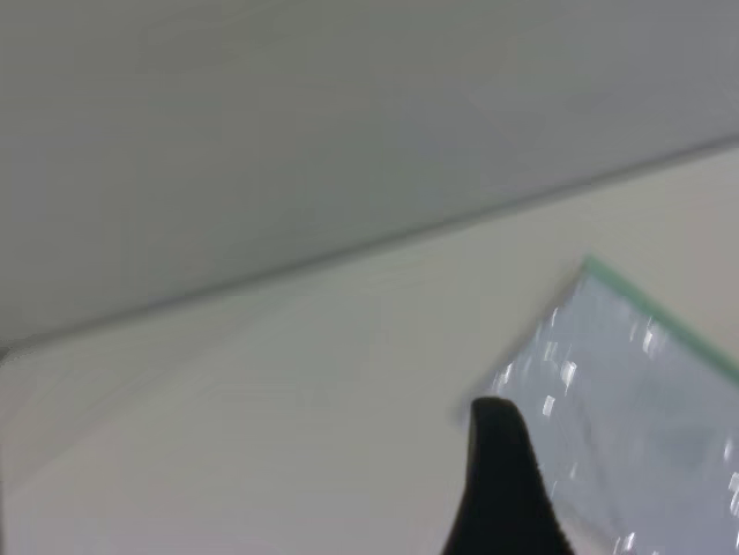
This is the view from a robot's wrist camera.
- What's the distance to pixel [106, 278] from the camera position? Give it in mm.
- approximately 719 millimeters
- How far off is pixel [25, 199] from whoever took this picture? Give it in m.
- approximately 0.571 meters
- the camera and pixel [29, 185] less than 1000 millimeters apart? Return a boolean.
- true
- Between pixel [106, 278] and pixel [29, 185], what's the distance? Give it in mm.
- approximately 176 millimeters
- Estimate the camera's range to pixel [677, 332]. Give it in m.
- approximately 0.748 meters
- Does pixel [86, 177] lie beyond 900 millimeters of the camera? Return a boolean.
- false
